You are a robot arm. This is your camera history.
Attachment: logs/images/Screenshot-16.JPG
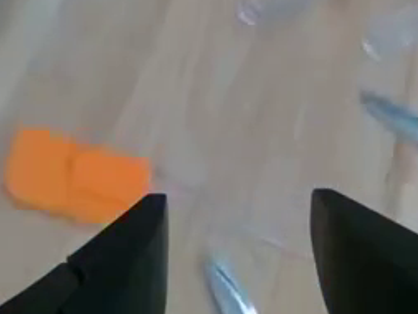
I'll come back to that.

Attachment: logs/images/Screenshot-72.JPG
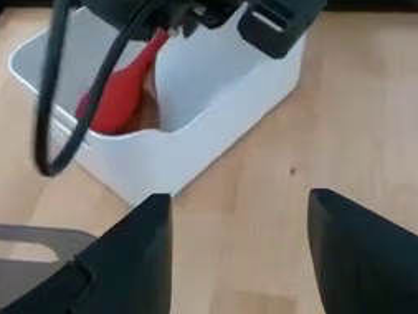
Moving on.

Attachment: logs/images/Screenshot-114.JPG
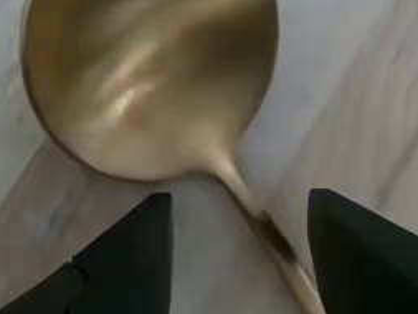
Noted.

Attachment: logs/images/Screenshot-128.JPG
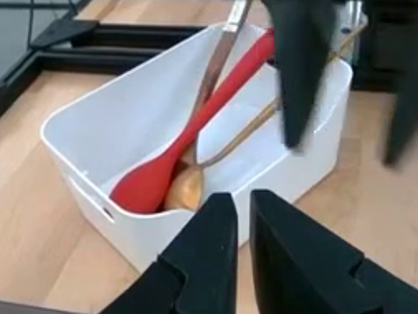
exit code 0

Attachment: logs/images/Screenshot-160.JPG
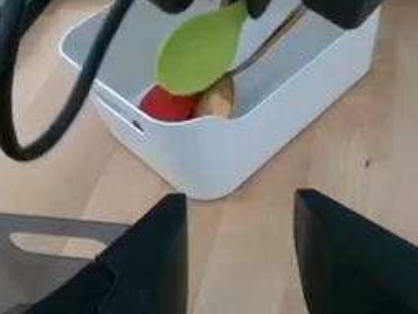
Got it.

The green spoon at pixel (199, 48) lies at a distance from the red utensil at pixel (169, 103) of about 5 cm.
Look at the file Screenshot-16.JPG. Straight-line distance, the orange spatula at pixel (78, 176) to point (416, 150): 18 cm.
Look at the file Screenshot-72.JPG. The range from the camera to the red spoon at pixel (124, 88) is 38 cm.
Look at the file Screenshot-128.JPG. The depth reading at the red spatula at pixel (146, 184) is 38 cm.
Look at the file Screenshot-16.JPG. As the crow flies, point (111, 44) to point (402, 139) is 16 cm.
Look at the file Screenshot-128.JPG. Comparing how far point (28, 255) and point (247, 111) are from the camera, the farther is point (247, 111).
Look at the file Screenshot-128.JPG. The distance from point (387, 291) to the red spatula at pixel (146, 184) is 32 cm.
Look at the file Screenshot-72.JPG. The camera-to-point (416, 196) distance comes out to 35 cm.
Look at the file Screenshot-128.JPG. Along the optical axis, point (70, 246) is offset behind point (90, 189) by 6 cm.
